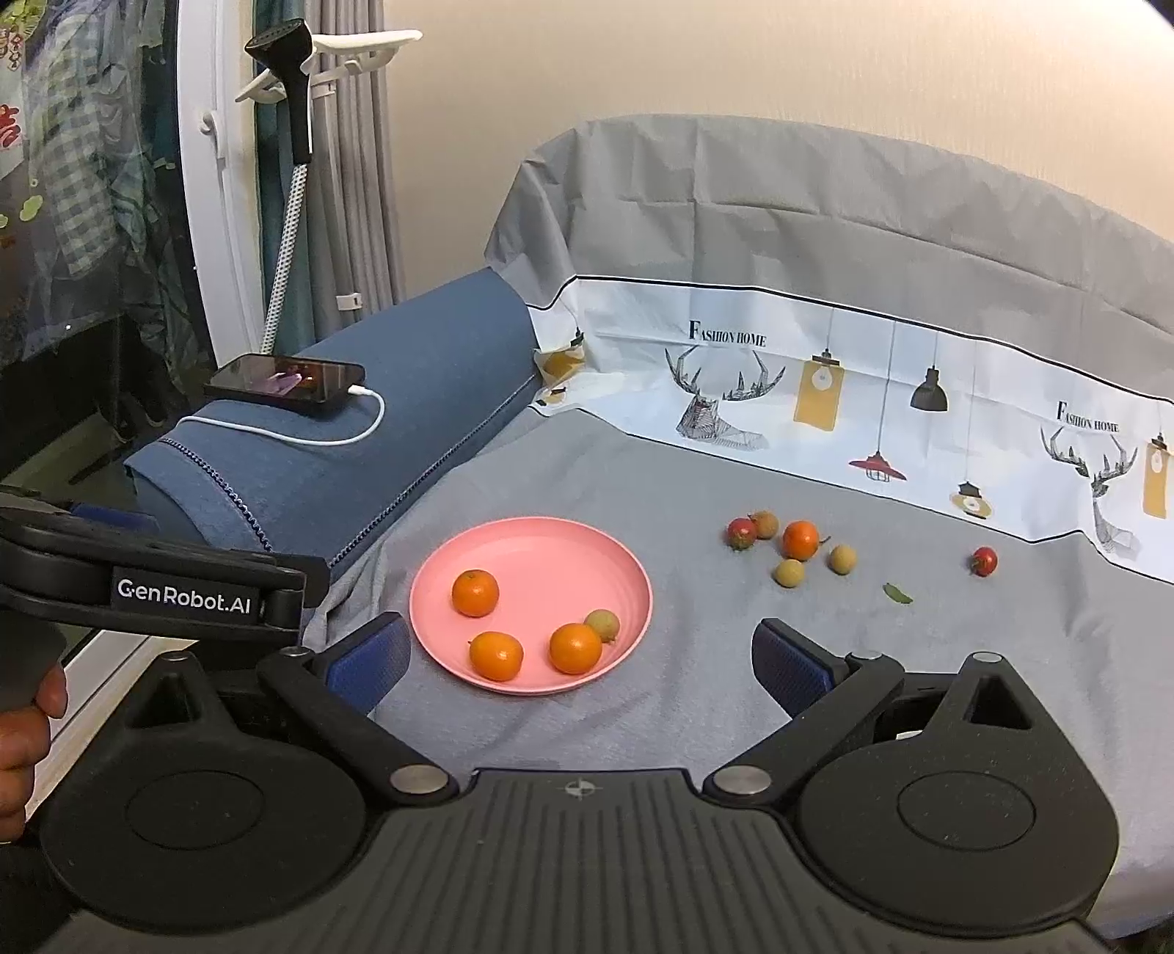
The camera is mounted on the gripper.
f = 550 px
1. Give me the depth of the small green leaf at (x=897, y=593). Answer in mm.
470
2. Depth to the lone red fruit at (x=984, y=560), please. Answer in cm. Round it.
48
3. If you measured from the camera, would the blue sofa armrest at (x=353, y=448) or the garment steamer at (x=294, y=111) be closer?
blue sofa armrest
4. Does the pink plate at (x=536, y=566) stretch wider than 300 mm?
No
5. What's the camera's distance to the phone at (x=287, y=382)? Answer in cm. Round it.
45
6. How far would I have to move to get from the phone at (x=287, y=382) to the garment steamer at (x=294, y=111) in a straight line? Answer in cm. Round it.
59
